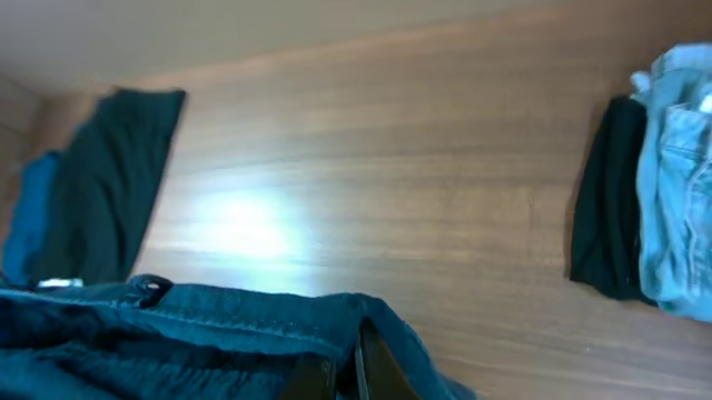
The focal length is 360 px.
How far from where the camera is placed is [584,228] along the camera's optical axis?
42.1 cm

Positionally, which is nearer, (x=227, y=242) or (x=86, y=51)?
(x=227, y=242)

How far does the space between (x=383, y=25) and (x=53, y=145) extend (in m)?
0.798

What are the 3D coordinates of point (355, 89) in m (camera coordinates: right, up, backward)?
(0.005, 0.182, -0.600)

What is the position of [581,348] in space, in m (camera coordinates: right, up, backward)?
(0.255, -0.167, -0.398)

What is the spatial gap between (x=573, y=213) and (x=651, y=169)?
0.299 ft

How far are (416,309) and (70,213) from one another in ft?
2.252

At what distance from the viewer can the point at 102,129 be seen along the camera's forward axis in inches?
28.73

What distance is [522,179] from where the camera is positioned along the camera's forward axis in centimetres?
47.3

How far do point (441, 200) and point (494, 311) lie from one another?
0.515ft

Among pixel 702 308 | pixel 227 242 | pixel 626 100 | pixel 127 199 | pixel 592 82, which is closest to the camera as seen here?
pixel 702 308

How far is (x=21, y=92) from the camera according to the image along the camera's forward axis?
33.81 inches

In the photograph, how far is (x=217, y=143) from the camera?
2.176 ft

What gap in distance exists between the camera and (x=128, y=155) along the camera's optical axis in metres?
0.714

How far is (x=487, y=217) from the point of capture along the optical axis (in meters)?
0.473

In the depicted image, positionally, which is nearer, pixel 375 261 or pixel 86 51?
pixel 375 261

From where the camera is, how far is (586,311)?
40.7cm
